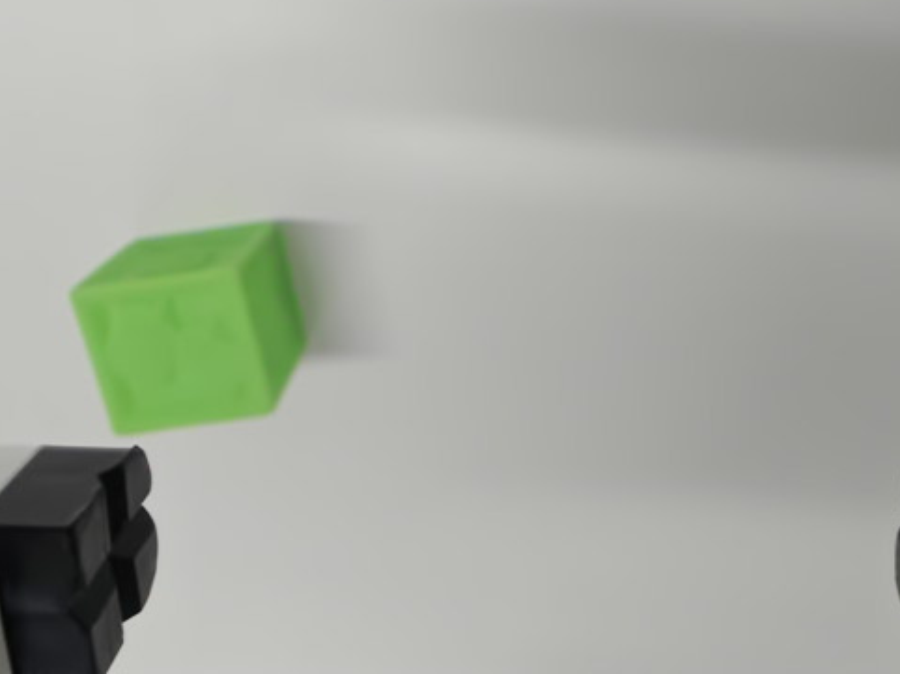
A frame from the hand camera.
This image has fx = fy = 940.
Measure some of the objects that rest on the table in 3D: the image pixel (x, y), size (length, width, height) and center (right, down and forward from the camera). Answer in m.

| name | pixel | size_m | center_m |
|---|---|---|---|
| green cube | [189, 329] | [0.056, 0.055, 0.055] | [-0.085, -0.008, 0.346] |

